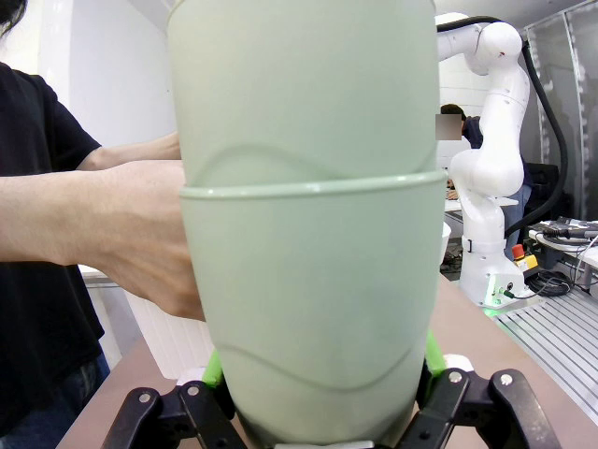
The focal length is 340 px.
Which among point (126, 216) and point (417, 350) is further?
point (126, 216)

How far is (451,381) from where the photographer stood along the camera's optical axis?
91mm

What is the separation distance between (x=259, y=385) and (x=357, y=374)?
0.086 ft

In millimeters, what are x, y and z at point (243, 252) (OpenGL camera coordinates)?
(-12, -4, -71)

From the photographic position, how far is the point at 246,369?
84 millimetres

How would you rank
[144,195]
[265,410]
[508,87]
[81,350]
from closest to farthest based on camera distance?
[265,410] < [144,195] < [81,350] < [508,87]

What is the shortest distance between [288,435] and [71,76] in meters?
2.172

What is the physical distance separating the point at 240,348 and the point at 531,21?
455.6cm

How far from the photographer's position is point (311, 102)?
61 mm

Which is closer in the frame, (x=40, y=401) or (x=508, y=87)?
(x=40, y=401)

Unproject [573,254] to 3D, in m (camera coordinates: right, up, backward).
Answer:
(0.835, -0.071, -0.801)

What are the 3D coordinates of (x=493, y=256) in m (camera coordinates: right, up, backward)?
(0.491, -0.064, -0.768)

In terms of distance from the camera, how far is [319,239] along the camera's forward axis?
0.067 metres

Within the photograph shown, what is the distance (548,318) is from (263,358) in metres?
0.881

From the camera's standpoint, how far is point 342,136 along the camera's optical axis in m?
0.064

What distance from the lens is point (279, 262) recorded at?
70 millimetres

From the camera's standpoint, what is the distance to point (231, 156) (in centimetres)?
6.8

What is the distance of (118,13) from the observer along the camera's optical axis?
77.71 inches

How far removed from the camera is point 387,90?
6.3 cm

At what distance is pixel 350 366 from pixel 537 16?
4.421 meters

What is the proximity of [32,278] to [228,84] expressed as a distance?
51.6 cm

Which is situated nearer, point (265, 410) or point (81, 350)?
point (265, 410)

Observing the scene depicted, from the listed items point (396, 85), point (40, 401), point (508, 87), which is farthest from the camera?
point (508, 87)
